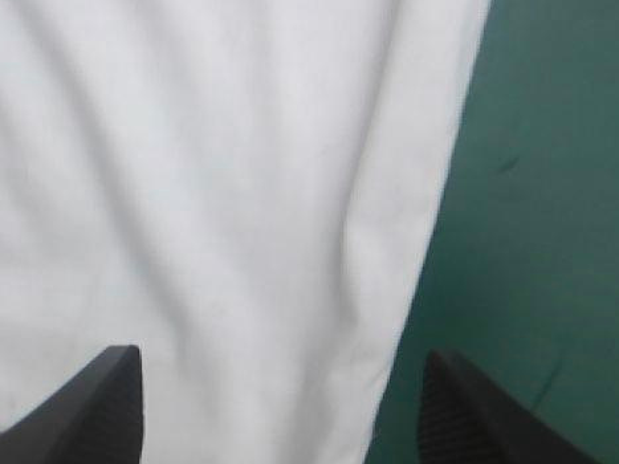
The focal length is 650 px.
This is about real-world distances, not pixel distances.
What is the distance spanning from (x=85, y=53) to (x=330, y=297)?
0.413 ft

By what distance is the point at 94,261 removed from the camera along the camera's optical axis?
0.794 feet

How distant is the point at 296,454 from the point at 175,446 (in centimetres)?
4.6

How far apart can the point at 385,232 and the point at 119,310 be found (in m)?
0.104

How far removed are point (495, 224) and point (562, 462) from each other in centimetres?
14.7

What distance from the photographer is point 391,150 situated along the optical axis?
21.6 cm

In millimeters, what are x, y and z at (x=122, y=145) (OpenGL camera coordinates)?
(-68, 32, -234)

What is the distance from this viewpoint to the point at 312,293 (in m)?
0.234

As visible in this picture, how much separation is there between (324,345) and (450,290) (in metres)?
0.048

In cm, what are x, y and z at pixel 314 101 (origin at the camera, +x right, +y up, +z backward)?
(0.2, 4.5, -22.4)

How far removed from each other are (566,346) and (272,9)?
5.93 inches

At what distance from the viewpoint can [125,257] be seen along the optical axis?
0.240m

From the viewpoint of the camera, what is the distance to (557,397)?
226mm

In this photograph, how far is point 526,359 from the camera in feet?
0.744

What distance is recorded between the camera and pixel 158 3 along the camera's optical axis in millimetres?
230

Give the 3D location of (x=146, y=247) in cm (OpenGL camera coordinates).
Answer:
(-6.0, -0.6, -23.8)

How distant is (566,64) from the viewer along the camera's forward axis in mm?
215

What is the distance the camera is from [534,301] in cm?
22.5
